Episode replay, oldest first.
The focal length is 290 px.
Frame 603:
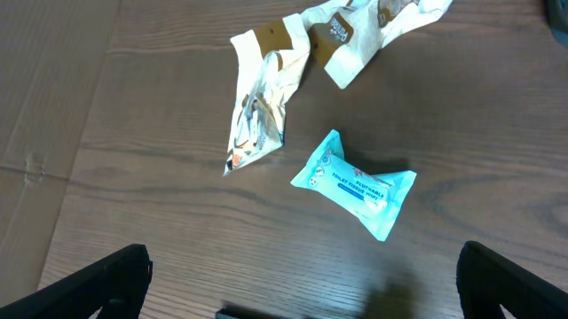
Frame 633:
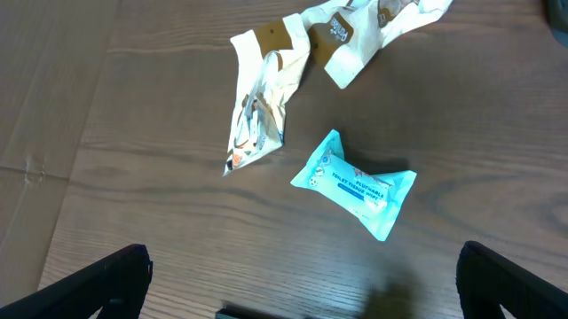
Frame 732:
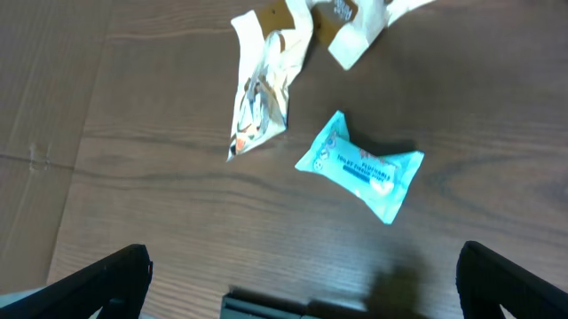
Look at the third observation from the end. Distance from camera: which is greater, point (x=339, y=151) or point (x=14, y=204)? point (x=14, y=204)
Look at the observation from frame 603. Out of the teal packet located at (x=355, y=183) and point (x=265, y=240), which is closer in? the teal packet located at (x=355, y=183)
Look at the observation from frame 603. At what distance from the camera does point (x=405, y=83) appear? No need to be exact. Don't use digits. fifteen inches
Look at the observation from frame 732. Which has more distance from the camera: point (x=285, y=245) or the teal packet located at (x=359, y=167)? point (x=285, y=245)
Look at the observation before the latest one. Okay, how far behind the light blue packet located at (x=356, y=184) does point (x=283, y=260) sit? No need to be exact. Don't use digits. two inches
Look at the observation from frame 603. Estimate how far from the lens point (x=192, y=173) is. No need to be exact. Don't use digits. seventeen inches
